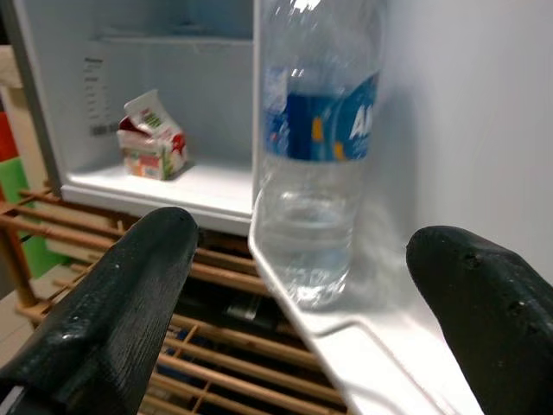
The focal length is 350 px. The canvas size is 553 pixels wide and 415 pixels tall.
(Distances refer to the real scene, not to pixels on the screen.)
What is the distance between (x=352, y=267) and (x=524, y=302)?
0.550 ft

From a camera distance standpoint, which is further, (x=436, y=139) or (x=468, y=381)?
(x=436, y=139)

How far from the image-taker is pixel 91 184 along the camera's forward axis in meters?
0.486

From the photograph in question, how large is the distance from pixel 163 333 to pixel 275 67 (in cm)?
14.0

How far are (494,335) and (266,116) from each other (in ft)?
0.477

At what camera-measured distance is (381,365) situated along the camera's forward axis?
7.14 inches

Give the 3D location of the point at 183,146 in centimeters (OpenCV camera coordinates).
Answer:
(-14.2, -8.5, 53.2)

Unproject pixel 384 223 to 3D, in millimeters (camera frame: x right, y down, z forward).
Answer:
(68, 13, 220)

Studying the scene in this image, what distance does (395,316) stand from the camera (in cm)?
21.1

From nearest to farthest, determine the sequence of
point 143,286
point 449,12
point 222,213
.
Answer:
point 143,286, point 449,12, point 222,213

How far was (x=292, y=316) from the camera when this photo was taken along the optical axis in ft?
0.698

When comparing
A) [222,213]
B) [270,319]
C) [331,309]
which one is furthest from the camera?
[270,319]

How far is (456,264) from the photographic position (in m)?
0.080

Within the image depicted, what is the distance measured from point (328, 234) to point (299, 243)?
19 mm

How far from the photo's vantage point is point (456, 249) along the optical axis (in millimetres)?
81

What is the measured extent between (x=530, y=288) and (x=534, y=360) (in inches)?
0.49

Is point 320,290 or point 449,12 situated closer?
point 449,12

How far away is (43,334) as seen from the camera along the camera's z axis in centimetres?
5.5

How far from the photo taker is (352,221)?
216mm

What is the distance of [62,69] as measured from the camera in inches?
18.35

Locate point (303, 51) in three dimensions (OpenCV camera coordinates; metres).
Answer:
(0.013, -0.073, 0.169)

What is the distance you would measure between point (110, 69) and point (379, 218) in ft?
1.631

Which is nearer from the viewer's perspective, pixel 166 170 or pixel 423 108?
pixel 423 108
